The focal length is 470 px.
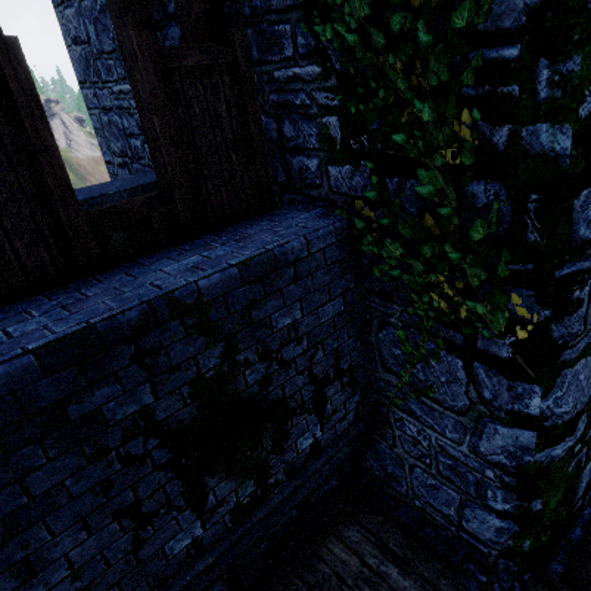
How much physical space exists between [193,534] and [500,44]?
4.52m

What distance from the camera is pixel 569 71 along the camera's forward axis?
9.14 feet

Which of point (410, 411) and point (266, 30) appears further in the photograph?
point (410, 411)

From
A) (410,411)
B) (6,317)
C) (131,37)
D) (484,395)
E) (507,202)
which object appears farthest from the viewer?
(410,411)

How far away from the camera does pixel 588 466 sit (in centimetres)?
508

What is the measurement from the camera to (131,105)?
8.14 m

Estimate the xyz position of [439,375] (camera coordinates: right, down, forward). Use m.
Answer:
(1.47, 0.81, 4.58)

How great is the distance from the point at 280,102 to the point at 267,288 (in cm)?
213

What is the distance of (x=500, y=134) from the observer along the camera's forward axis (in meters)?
3.20

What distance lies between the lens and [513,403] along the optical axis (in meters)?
3.98

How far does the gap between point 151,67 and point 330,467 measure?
446 cm

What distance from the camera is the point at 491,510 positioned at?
15.4 feet

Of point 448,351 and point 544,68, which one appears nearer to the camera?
point 544,68

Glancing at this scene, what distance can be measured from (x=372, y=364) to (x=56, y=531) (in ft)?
11.0

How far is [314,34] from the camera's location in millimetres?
4302

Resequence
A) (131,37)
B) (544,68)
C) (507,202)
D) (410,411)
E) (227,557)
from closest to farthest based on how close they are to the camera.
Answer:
(544,68) < (507,202) < (131,37) < (227,557) < (410,411)

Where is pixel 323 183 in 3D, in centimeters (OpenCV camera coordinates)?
(32, -116, 496)

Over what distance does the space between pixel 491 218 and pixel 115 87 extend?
721 centimetres

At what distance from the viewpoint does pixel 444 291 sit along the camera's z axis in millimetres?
4053

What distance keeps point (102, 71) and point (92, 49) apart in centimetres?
38

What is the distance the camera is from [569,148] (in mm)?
2952

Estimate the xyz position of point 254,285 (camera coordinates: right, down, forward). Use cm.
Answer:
(-32, -8, 405)

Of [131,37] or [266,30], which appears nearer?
[131,37]
